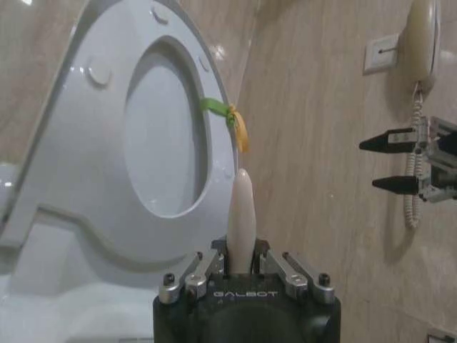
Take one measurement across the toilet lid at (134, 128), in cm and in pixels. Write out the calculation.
Actual span: about 38.1 cm
Edges: (42, 117), (231, 140)
Span in pixels = sqrt((231 - 42)^2 + (140 - 117)^2) = 190 px
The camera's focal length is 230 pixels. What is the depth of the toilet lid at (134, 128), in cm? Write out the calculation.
Depth = focal length * actual span / span in pixels = 230 * 38.1 / 190 = 46.1 cm
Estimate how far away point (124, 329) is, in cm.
36.1
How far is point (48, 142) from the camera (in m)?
0.306
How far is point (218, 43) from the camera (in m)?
1.049
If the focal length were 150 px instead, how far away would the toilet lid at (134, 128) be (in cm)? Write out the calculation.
Depth = focal length * actual span / span in pixels = 150 * 38.1 / 190 = 30.1 cm
